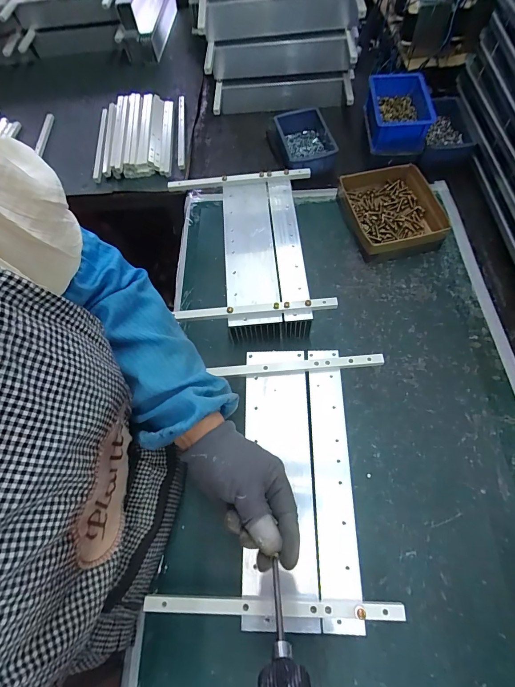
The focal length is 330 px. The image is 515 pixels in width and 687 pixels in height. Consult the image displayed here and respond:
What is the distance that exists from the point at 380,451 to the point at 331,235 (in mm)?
377

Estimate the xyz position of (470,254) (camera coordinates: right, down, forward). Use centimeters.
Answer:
(37.2, -15.5, 58.2)

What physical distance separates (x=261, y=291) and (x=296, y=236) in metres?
0.13

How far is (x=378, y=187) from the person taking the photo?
644 millimetres

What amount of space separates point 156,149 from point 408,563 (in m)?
0.87

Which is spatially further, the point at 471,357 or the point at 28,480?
the point at 471,357

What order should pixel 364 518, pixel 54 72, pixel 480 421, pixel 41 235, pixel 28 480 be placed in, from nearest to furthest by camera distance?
pixel 28 480, pixel 41 235, pixel 364 518, pixel 480 421, pixel 54 72

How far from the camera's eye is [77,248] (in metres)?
0.25

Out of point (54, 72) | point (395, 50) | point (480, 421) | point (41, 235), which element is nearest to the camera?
point (41, 235)

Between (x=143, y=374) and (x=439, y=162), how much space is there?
0.74m

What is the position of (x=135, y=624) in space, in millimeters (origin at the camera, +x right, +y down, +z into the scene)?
(-130, 300, 356)

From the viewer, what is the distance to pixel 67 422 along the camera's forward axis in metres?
0.20

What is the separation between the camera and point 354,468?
1.420 feet

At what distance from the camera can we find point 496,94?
2.160ft

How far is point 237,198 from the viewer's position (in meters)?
0.58

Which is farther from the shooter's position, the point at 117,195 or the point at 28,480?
the point at 117,195

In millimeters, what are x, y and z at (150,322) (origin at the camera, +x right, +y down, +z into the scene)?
(-105, -21, 329)

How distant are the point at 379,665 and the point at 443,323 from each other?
1.425ft

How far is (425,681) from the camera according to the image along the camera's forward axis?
1.115 feet

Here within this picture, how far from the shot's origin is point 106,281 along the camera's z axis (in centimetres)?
30.1

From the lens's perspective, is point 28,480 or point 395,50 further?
point 395,50

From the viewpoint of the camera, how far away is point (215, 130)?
2.640 feet

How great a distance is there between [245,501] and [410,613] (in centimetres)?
24.6
